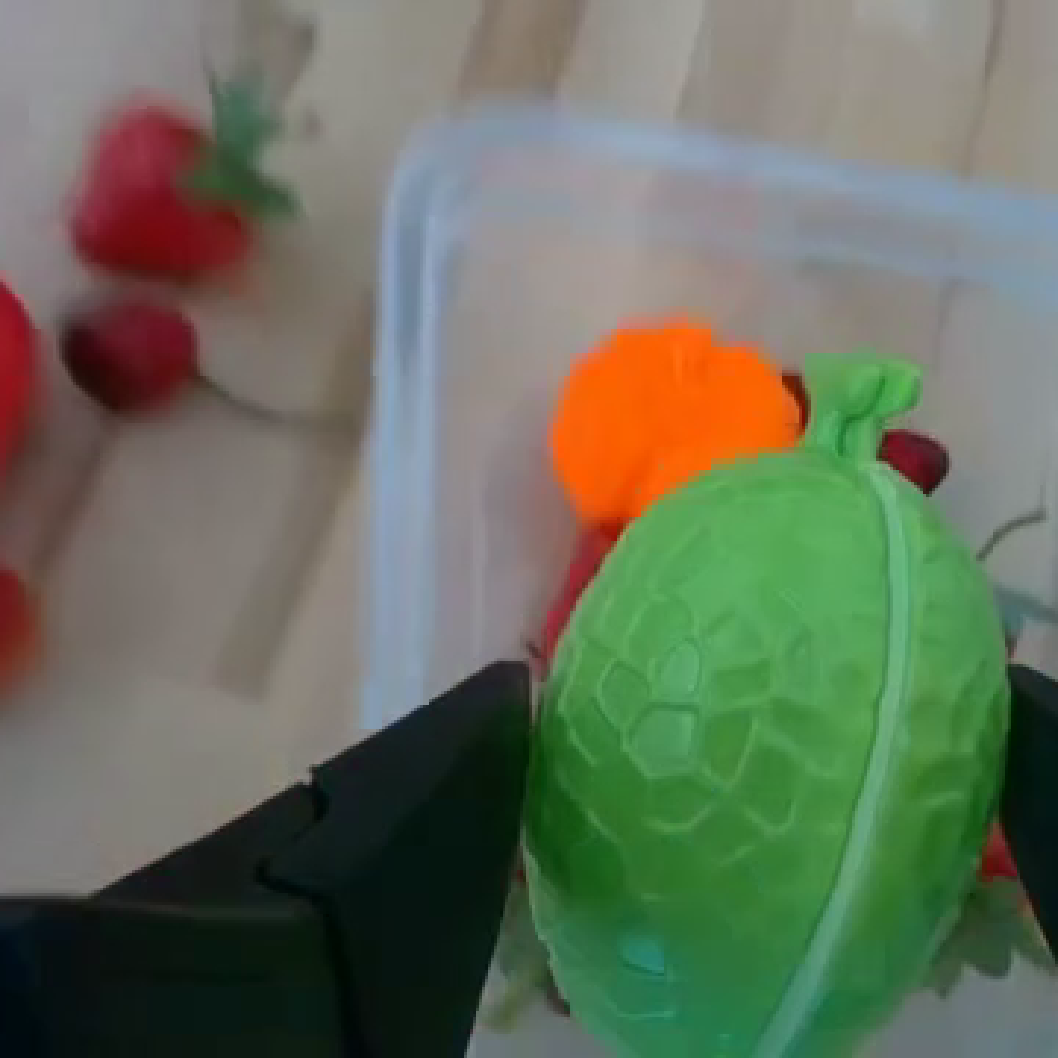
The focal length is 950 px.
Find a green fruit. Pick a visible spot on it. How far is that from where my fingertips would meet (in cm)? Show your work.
Where the fingertips would meet: at (760, 705), depth ≈ 11.0 cm
Green fruit: at (774, 747), depth ≈ 8.7 cm
Forward = object depth - fingertip depth = 8.7 - 11.0 = -2.3 cm
Right of the fingertips ≈ -0.1 cm
Down from the fingertips ≈ 0.0 cm
Total distance = sqrt(forward^2 + right^2 + down^2) = sqrt((-2.3)^2 + (-0.1)^2 + 0.0^2) = 2.3 cm
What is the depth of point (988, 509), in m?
0.256
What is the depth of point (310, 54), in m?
0.226
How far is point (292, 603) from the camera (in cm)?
19.0
